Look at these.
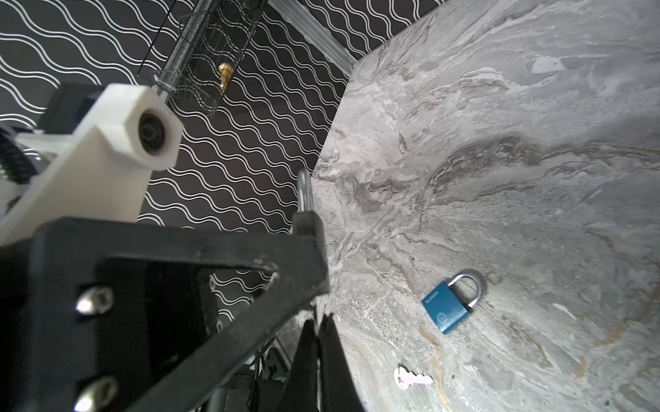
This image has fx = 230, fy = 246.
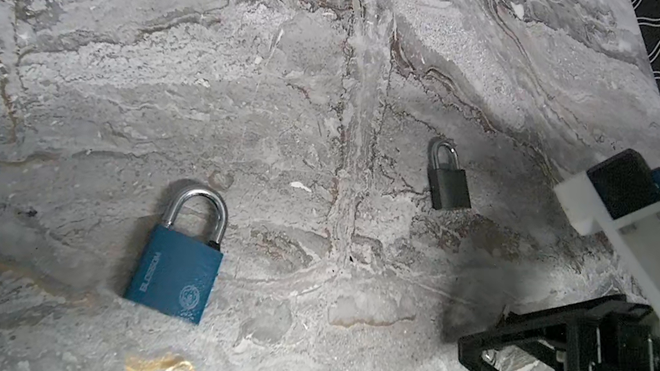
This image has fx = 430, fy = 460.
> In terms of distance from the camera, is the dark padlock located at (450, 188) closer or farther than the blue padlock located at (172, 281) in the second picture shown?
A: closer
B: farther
B
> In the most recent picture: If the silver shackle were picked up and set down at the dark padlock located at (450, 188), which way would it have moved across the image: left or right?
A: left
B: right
B
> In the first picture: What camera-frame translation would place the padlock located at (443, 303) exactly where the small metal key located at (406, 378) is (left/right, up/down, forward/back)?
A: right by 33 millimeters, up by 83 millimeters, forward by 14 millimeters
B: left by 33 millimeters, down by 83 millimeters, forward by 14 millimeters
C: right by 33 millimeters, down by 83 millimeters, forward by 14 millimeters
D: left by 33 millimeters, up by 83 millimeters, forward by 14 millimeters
B
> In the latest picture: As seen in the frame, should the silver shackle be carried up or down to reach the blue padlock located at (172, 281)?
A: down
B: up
A
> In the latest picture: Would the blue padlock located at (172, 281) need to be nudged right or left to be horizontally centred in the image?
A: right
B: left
A
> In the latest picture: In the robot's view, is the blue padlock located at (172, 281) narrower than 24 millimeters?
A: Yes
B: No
B
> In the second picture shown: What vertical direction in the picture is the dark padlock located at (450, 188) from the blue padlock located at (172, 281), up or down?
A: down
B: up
B
